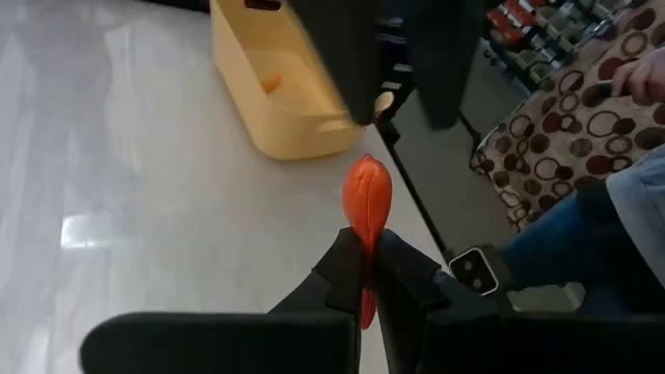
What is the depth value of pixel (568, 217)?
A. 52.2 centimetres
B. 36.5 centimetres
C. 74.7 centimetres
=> C
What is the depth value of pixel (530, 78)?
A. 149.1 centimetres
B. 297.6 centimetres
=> B
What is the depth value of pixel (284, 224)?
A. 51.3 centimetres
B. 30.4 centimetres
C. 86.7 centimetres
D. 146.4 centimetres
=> B
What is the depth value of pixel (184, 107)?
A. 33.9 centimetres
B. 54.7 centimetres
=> A
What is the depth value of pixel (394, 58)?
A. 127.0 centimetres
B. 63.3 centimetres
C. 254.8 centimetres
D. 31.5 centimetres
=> B
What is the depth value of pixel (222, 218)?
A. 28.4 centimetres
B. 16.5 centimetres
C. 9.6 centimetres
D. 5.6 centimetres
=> A
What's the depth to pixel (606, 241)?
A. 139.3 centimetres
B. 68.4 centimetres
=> B
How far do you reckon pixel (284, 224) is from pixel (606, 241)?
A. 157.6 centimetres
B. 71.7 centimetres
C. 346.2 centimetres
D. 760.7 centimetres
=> B
